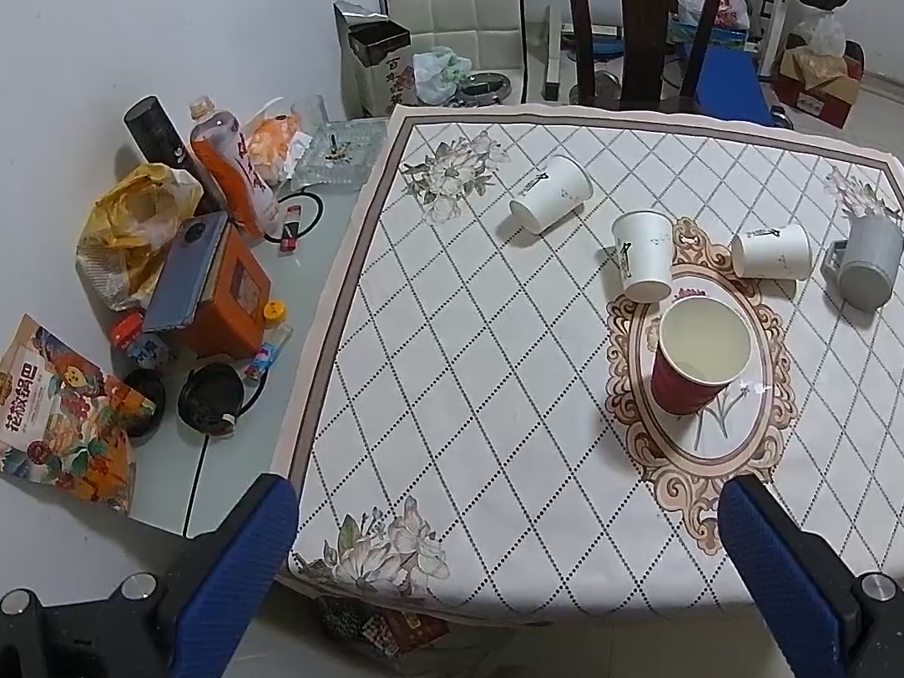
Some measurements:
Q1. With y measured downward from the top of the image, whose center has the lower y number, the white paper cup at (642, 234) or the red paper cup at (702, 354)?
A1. the white paper cup

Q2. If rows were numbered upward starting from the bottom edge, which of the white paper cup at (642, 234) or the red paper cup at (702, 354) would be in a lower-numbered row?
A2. the red paper cup

